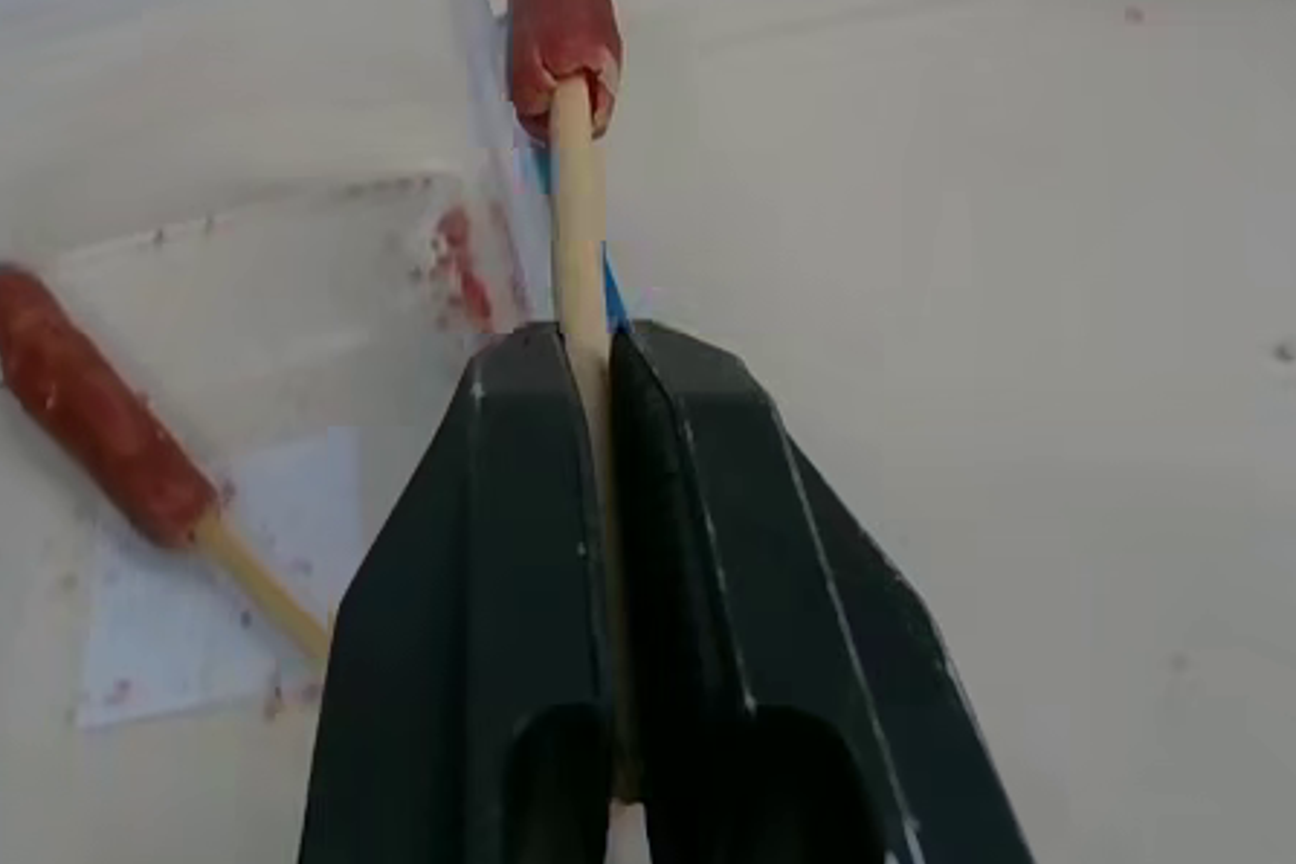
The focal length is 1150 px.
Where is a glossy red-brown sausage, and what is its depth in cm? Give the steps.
Position in the image: (59, 375)
Edges: (53, 438), (121, 380)
Span in the image = √((121 - 53)² + (438 - 380)²) = 89 px
Real span ≈ 1.6 cm
Depth = focal length · real span / span in the image = 1150 · 1.6 / 89 = 20.7 cm
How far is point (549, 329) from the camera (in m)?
0.089
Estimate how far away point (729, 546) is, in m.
0.066
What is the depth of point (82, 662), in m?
0.194
